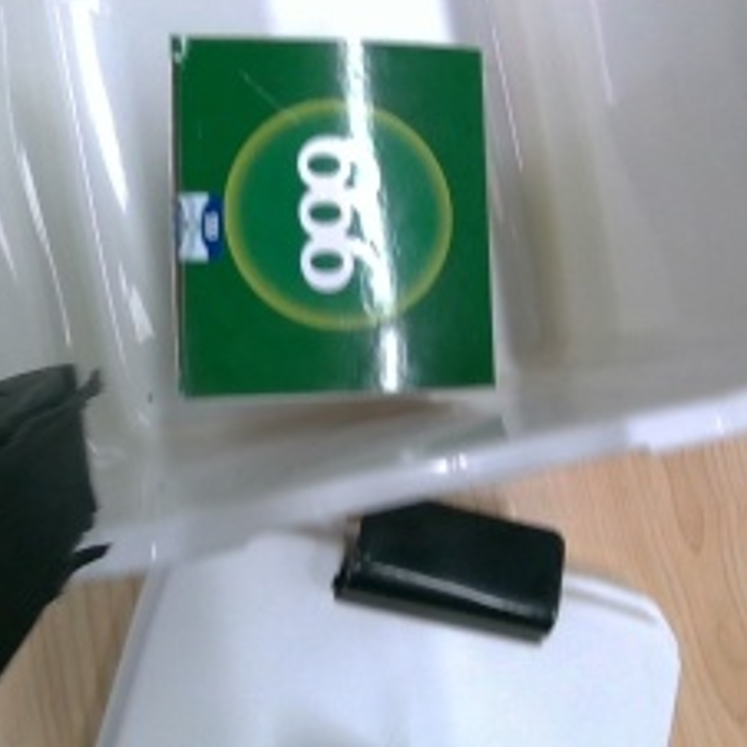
Planning a pinch grasp: is the black handle at (x=447, y=566) narrower than the 0.016m finger gap? Reply YES or NO.
=> NO.
Which has the lower depth value, the black handle at (x=447, y=566) or the green box at (x=332, y=216)?
=> green box
length the black handle at (x=447, y=566) please
Answer in m. Round it. Number only.
=> 0.07
The green box at (x=332, y=216) is how far from the black handle at (x=447, y=566), in m? Round it. Number only.
=> 0.11
